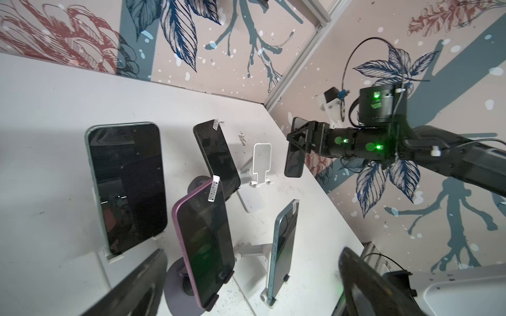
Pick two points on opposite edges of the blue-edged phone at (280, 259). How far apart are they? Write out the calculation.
Actual span ≈ 15.2 cm
Opposite edges: (275, 296), (288, 204)
Span in pixels = sqrt((288 - 275)^2 + (296 - 204)^2) = 93 px
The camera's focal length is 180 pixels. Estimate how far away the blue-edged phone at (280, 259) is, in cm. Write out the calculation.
Depth = focal length * actual span / span in pixels = 180 * 15.2 / 93 = 29.4 cm
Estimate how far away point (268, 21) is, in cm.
63.1
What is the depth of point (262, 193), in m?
0.507
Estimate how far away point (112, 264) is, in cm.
24.5
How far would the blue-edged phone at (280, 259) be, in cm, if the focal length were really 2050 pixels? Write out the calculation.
Depth = focal length * actual span / span in pixels = 2050 * 15.2 / 93 = 335.1 cm
